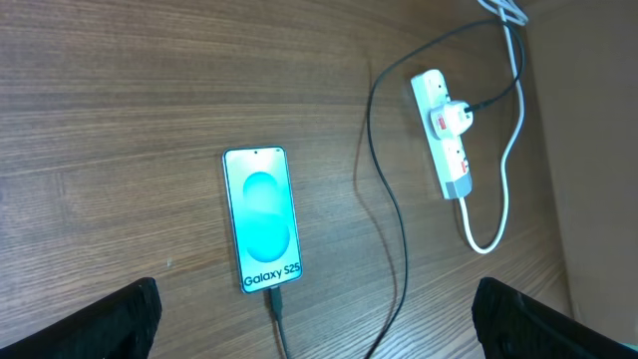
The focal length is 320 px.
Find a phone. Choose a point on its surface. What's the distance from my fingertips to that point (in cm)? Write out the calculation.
Where the fingertips would meet: at (316, 294), depth ≈ 9.5 cm
Phone: at (255, 166), depth ≈ 33.5 cm
Ahead = object depth - fingertip depth = 33.5 - 9.5 = 24.0 cm
Right of the fingertips ≈ -6.5 cm
Down from the fingertips ≈ -4.9 cm
Straight-line distance = sqrt(ahead^2 + right^2 + down^2) = sqrt(24.0^2 + (-6.5)^2 + (-4.9)^2) = 25.3 cm
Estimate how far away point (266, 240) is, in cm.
33.5
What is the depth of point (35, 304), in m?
0.24
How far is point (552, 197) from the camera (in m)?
0.76
